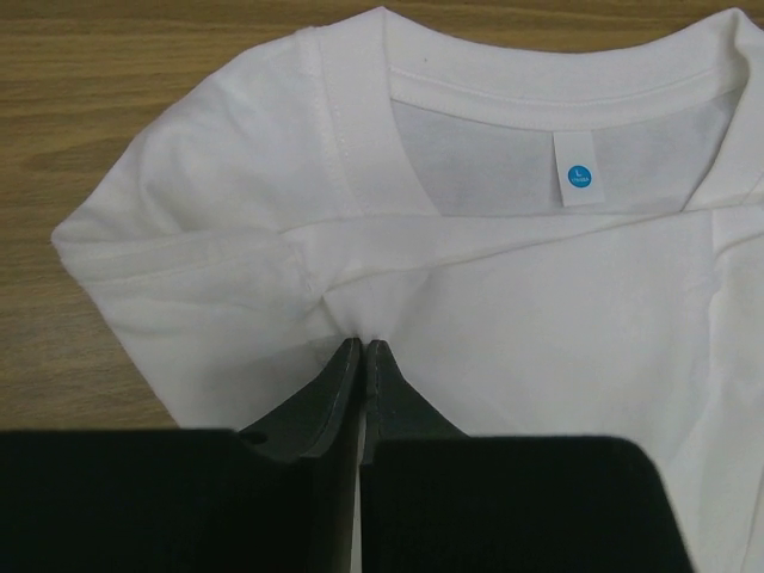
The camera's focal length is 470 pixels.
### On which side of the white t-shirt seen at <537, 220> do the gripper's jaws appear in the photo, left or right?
Left.

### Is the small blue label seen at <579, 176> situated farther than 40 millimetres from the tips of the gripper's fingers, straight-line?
Yes.

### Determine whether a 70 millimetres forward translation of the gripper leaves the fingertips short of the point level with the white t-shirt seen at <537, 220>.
No.

